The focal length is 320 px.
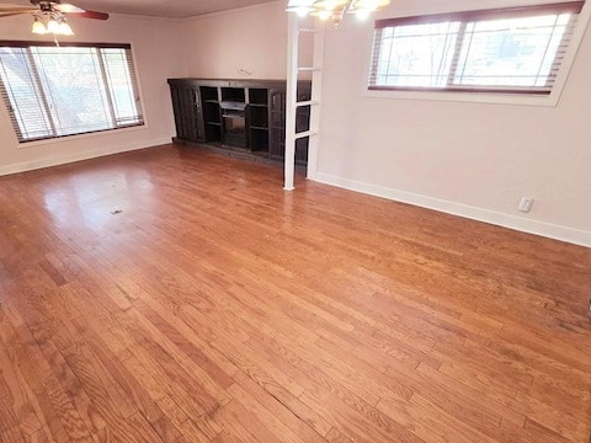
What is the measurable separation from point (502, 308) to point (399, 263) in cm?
75

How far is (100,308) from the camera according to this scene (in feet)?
6.67

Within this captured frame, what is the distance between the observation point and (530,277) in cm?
260

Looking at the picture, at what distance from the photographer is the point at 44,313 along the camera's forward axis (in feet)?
6.44

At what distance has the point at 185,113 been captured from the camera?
6.42 m

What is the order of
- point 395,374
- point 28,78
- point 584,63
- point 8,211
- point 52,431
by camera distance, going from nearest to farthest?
point 52,431, point 395,374, point 584,63, point 8,211, point 28,78

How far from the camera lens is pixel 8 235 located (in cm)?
292

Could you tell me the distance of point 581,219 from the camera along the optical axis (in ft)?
9.98

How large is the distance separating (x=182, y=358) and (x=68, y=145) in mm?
5401

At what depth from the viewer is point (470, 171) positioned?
3.45 m

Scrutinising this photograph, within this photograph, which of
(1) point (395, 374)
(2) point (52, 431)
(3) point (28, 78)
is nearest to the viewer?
(2) point (52, 431)

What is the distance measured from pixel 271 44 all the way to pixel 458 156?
3432mm

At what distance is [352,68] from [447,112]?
3.89 feet

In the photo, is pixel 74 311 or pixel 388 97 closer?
pixel 74 311

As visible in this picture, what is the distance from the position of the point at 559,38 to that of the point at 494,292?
6.86 feet

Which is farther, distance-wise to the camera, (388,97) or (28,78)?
(28,78)

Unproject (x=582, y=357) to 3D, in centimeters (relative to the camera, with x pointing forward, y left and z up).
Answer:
(188, -159, -77)

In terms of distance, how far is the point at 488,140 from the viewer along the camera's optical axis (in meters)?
3.29

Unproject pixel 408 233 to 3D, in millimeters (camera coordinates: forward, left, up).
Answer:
(3239, -1088, -130)

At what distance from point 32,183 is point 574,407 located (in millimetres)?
5971

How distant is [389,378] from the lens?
1.68 metres

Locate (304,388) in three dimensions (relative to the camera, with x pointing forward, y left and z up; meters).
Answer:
(1.59, -0.04, -0.86)

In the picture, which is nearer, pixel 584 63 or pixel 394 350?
pixel 394 350
